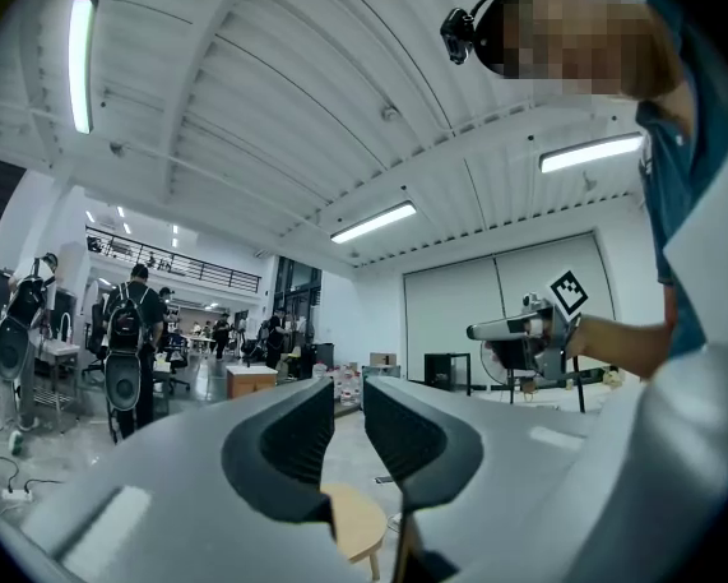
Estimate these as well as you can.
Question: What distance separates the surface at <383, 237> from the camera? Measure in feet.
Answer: 10.8

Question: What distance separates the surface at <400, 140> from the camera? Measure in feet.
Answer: 4.9

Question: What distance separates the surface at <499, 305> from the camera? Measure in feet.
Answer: 9.6

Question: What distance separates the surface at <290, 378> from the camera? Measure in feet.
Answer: 13.7

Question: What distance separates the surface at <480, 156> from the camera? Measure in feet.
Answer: 5.2

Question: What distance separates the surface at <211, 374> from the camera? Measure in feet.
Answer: 10.1

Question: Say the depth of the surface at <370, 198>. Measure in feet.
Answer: 7.5

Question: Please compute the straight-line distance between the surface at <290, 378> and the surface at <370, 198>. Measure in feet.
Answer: 13.8

